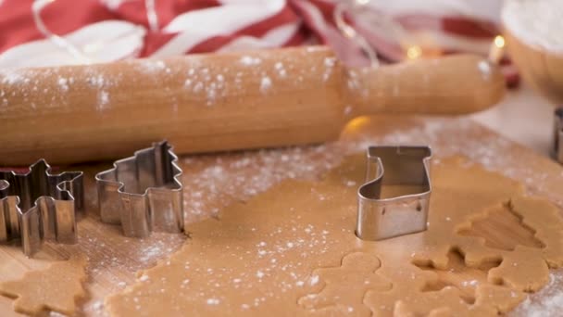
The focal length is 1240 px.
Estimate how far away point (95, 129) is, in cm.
63.2
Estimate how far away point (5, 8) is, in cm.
69.7
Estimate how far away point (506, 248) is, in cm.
59.3
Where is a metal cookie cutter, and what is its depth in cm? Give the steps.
Location: (143, 192)
Opposite edges: (118, 223), (173, 153)
Span in pixels = sqrt((173 - 118)^2 + (223 - 153)^2) = 89 px
Real span ≈ 4.3 cm
Depth = focal length * real span / span in pixels = 1240 * 4.3 / 89 = 59.9 cm
